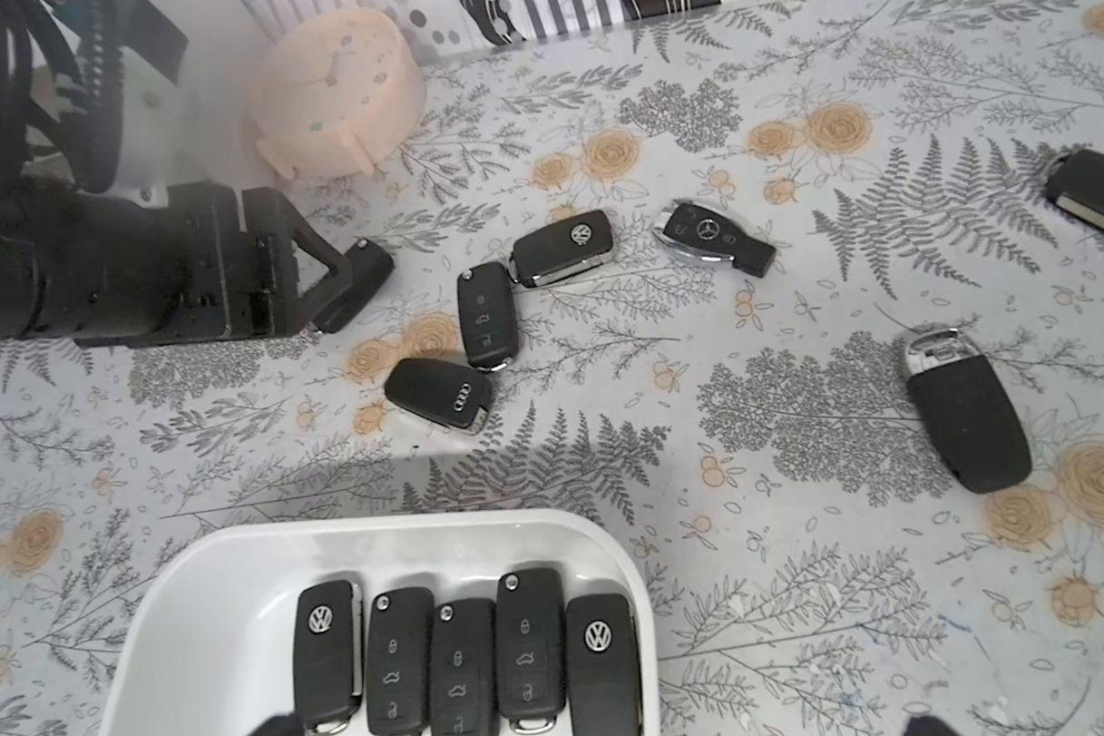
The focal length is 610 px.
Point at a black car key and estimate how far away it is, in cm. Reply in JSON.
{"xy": [528, 597], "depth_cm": 30.2}
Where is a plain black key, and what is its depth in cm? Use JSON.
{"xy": [328, 609], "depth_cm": 32.0}
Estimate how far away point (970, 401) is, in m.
0.297
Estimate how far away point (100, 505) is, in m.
0.396
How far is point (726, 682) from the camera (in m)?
0.287
